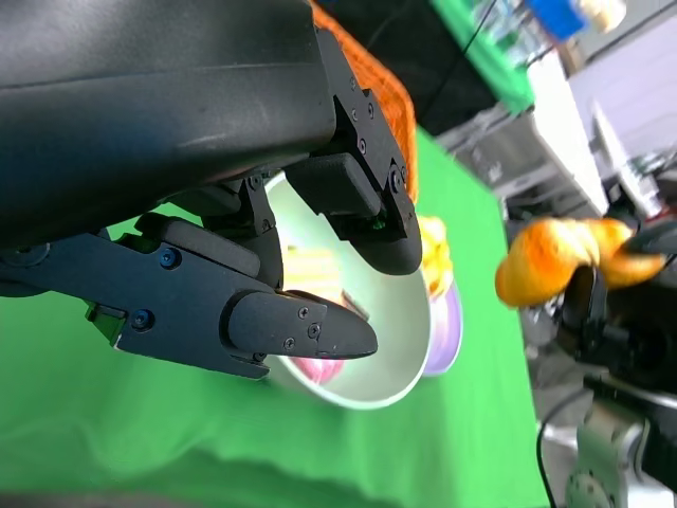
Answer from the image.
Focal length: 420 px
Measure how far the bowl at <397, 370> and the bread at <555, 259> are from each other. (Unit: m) That's roughly 0.158 metres.
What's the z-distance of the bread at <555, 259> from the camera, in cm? 29.6 centimetres.
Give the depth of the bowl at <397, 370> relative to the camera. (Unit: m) Depth: 0.362 metres.
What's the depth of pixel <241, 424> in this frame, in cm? It's 33.4 centimetres away.
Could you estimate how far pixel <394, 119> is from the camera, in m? 0.544 metres or so.
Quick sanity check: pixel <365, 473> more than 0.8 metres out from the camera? no
